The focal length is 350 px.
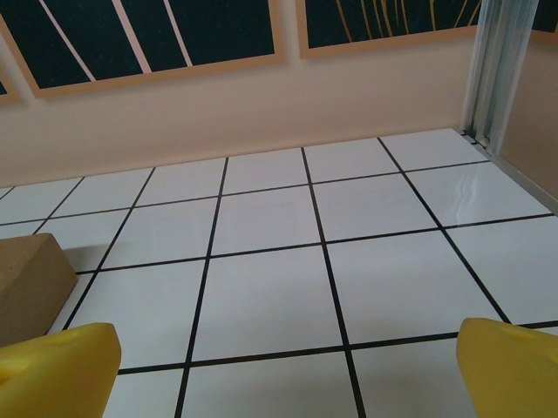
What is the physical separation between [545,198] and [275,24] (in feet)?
1.113

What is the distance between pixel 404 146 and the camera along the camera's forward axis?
0.419 metres

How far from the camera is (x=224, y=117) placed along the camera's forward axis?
0.468m

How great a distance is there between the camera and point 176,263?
0.970ft

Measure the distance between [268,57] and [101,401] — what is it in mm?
422

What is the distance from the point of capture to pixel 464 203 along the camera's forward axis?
0.313 m

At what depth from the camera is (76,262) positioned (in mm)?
314

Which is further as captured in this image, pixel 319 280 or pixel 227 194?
pixel 227 194

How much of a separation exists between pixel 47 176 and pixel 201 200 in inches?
11.47

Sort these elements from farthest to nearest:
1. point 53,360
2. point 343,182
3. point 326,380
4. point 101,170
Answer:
point 101,170
point 343,182
point 326,380
point 53,360

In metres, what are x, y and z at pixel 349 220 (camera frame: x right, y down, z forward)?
(0.064, 0.007, 0.313)

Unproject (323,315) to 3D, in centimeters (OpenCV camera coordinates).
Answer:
(3.0, 7.0, 23.2)

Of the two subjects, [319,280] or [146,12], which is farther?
[146,12]

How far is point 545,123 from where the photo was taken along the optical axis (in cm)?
37.6

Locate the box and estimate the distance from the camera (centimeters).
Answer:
(26, 283), 23.6 centimeters

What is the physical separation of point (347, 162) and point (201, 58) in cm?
22.3

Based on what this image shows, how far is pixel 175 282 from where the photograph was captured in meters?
0.277

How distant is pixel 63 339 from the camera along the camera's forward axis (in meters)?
0.079
